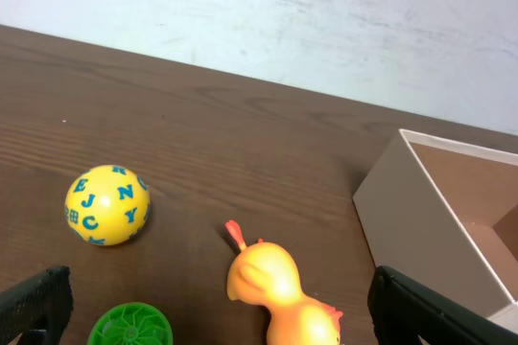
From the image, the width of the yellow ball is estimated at 6.1cm.
